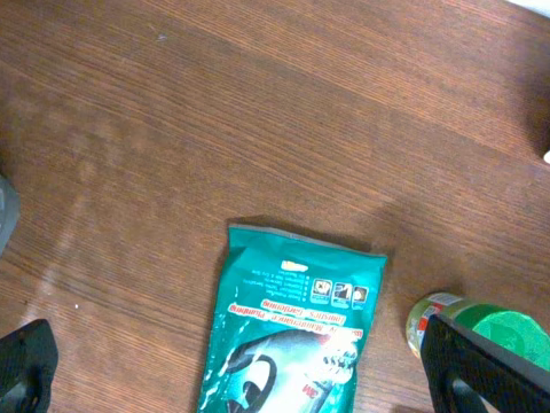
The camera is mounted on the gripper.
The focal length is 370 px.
Which sideways move, left or right, gets the gripper away from the green-lidded jar?
left

in the image, relative to the green packet, is the green-lidded jar left or right?
right

Would going 9 centimetres forward leave the gripper's fingertips short of the green packet?
yes

